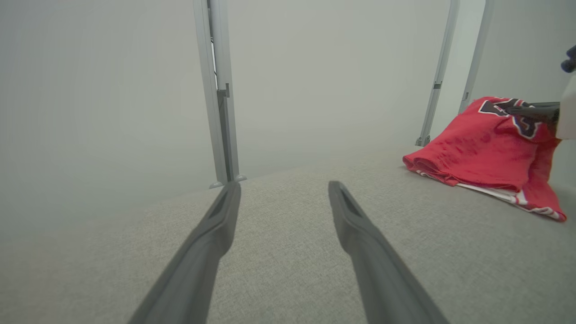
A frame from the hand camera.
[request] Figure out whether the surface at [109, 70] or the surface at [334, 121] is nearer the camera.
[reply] The surface at [334, 121] and the surface at [109, 70] differ in depth, and the closer of them is the surface at [109, 70].
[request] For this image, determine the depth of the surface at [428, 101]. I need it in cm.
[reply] From the viewpoint of this photo, the surface at [428, 101] is 103.1 centimeters away.
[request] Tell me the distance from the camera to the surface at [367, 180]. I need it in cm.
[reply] In camera coordinates, the surface at [367, 180] has a depth of 33.0 centimeters.
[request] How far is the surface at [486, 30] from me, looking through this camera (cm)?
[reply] Seen from the camera, the surface at [486, 30] lies at a depth of 82.7 centimeters.
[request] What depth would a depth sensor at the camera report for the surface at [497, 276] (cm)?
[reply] The surface at [497, 276] lies at roughly 16.9 centimeters from the camera.
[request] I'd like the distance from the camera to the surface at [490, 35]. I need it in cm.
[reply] The camera's distance to the surface at [490, 35] comes out to 82.0 centimeters.
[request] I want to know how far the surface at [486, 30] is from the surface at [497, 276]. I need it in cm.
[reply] The surface at [486, 30] and the surface at [497, 276] sit about 111.4 centimeters from each other.
